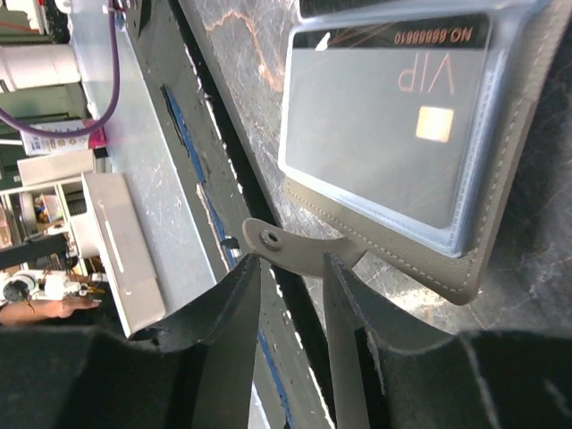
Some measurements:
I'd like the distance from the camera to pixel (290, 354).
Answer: 263 millimeters.
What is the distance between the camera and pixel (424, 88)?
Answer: 103 millimeters.
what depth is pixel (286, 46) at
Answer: 183 millimeters.
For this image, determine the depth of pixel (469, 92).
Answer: 92 millimeters.
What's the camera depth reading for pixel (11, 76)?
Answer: 777 millimeters.
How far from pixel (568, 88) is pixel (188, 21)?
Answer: 261 millimeters.
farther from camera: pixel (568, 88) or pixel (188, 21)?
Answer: Pixel (188, 21).
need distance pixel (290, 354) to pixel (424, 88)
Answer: 209 millimeters.
